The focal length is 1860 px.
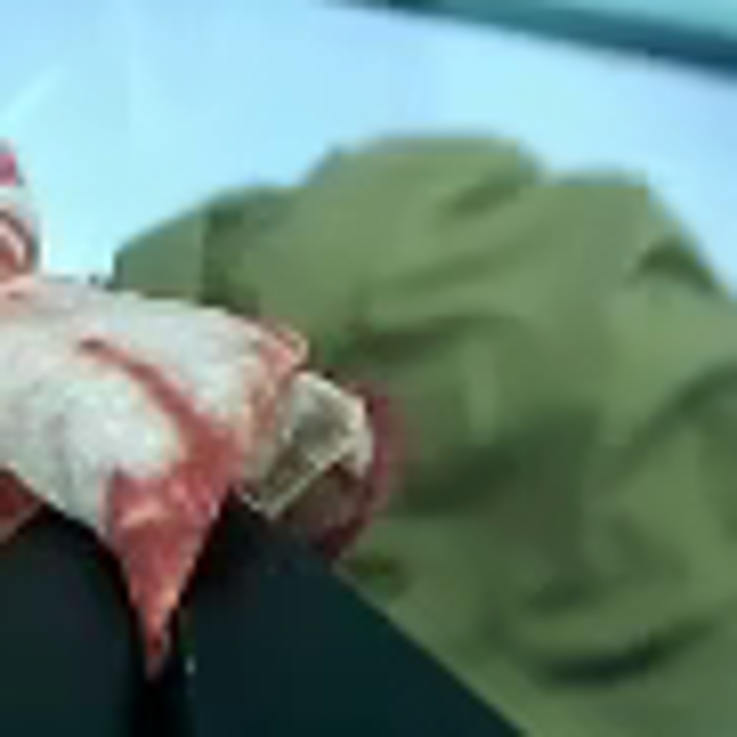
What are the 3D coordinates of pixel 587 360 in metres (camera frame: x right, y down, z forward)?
(0.099, -0.004, 0.874)

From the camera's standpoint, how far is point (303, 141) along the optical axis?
114.5 cm

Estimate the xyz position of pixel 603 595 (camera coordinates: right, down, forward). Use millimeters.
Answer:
(100, 98, 829)

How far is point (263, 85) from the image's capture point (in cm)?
119.5

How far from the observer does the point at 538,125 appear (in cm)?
113.3

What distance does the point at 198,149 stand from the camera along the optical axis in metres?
1.150

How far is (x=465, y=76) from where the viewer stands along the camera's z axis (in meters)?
1.181

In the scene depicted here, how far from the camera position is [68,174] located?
1.142 metres

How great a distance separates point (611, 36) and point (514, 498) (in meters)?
0.438

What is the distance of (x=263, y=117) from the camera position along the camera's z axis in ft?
3.838

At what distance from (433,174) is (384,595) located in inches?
8.98

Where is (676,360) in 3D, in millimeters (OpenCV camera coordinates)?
(139, -4, 871)

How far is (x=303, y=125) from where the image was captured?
1.157 meters

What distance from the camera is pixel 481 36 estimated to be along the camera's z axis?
121.4cm
